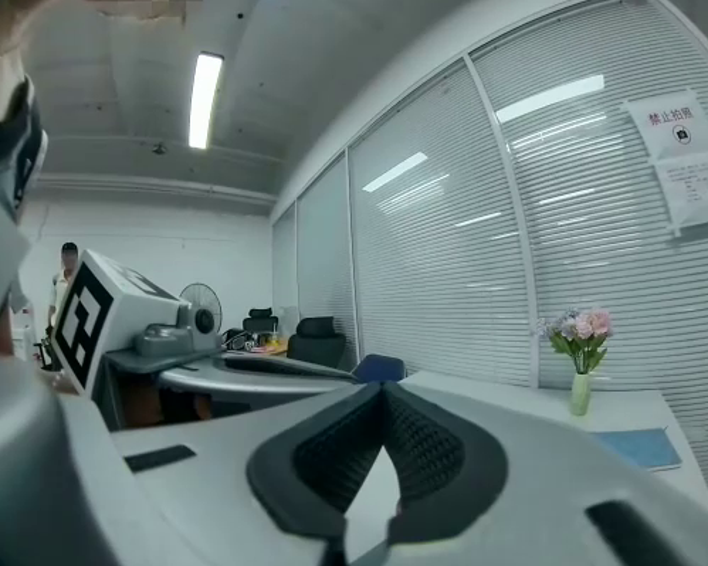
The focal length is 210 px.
What distance is there between the spot at pixel x=556, y=253 and the spot at pixel x=192, y=355 (feet)? -> Around 3.0 feet
What's the distance to the spot at pixel x=273, y=173 from the camera position (feet)? -> Around 11.3 feet
I need the actual distance from the spot at pixel x=278, y=275 to the spot at pixel x=317, y=219, not the on-screen one. (in feet) -> Around 4.4 feet
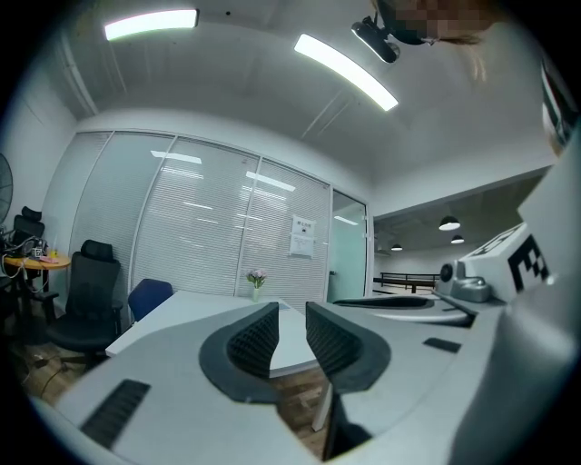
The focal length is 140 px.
What distance is there between the spot at pixel x=198, y=186 and the spot at pixel x=256, y=212 (feet)? -> Around 2.2 feet
What's the distance to the spot at pixel x=398, y=212 from the camera position (feet)? -> Around 6.3 feet
I need the actual distance from the spot at pixel x=375, y=196 to the spot at pixel x=170, y=267, not the on-screen one. (in feet) -> Around 10.5 feet
